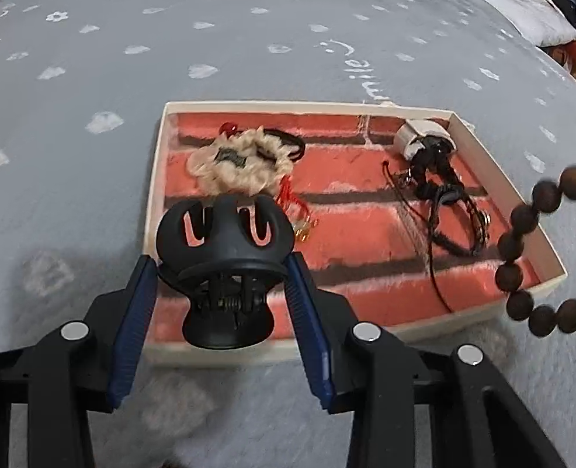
Q1. What's the z-distance of the spot at x=525, y=146 from the camera? Reply in plain English.
A1. 430 mm from the camera.

Q2. What depth would a depth sensor at the camera report for the cream tray at x=500, y=179? Reply in plain English.
A2. Approximately 324 mm.

Q3. Less than 600 mm between the lens and the beige scrunchie at x=239, y=162?
A3. yes

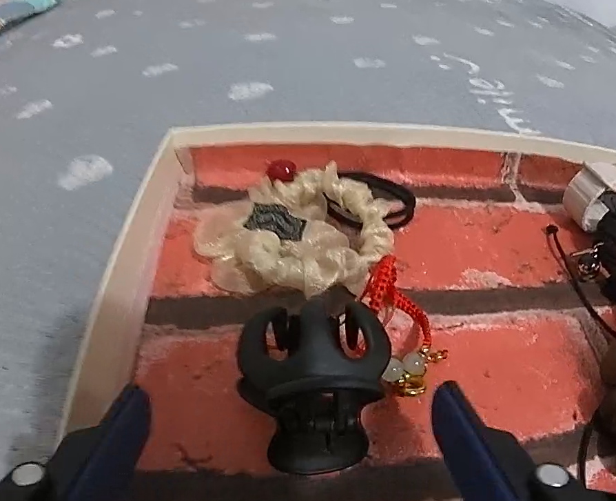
Q4. What's the z-distance of the spot at x=292, y=346 from the camera? Reply in plain English.
A4. 132 mm from the camera.

Q5. What depth would a depth sensor at the camera report for the spot at x=257, y=228? Reply in plain English.
A5. Approximately 182 mm.

Q6. Less than 200 mm between the lens and the brick-print tray at x=124, y=281?
A6. yes

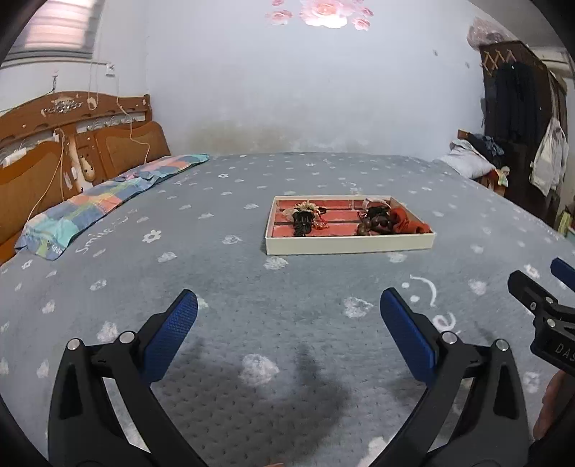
Q7. What's the z-distance of the red cloth at x=408, y=221 from the camera? Reply in plain English.
A7. 396 mm from the camera.

Q8. What depth would a depth sensor at the camera report for the dark ornament at x=304, y=219? Reply in plain English.
A8. Approximately 459 mm.

Q9. Less than 200 mm between the lens and the flat white tray at x=350, y=244?
A9. no

